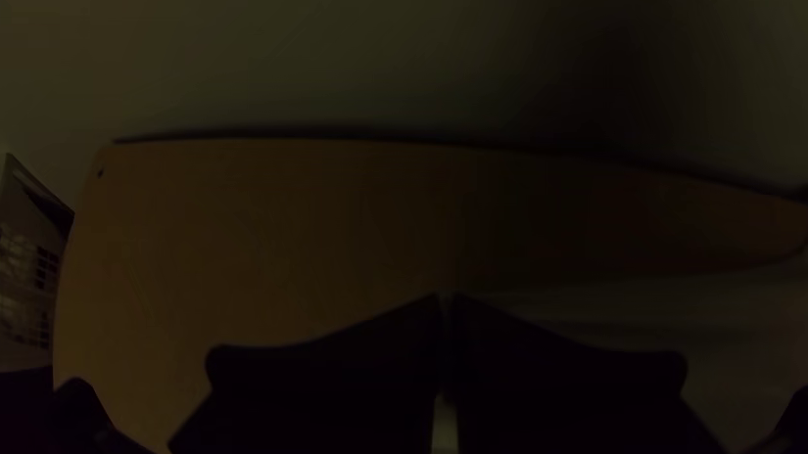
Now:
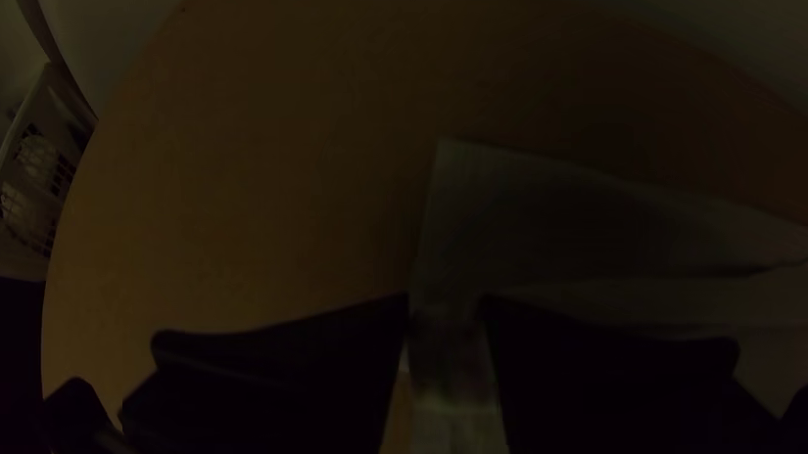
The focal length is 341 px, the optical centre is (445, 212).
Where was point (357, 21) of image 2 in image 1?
[292, 277]
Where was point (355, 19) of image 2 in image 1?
[288, 272]
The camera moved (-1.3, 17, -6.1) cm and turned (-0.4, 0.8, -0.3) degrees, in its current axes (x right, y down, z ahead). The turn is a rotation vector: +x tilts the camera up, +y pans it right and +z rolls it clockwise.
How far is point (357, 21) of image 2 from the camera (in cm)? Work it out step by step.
In image 1: (292, 277)
Lens distortion: too large to triangulate
Depth ≈ 21.2 cm
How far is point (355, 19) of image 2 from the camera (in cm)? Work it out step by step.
In image 1: (288, 272)
Lens distortion: too large to triangulate
Depth ≈ 21.2 cm
